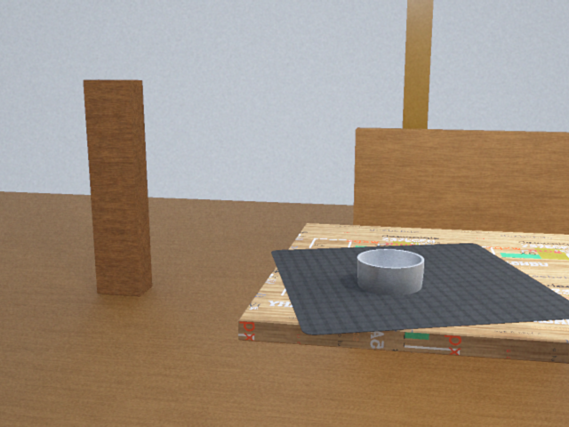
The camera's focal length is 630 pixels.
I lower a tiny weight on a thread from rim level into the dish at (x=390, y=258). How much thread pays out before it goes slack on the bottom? 38 millimetres.
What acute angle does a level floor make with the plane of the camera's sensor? 78 degrees.
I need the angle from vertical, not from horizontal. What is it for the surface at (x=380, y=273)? 1 degree.
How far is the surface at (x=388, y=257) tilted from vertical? 1 degree.
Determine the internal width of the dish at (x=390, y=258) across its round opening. 90 millimetres.
